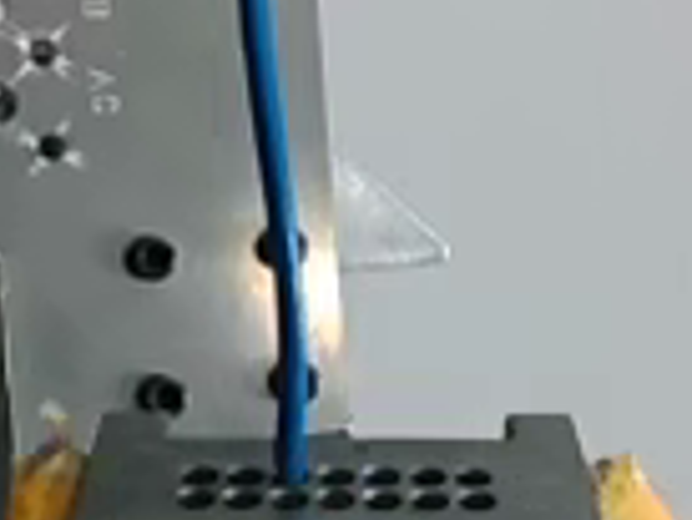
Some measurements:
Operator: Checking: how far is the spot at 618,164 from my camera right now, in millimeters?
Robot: I'd say 406mm.
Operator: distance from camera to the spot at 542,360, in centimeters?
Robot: The depth is 40.4cm.
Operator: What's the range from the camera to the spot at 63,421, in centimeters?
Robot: Somewhere near 32.3cm.
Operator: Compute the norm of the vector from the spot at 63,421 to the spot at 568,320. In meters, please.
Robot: The distance is about 0.146m.
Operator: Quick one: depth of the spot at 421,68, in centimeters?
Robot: That's 38.9cm.
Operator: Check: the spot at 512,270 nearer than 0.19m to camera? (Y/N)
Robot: N
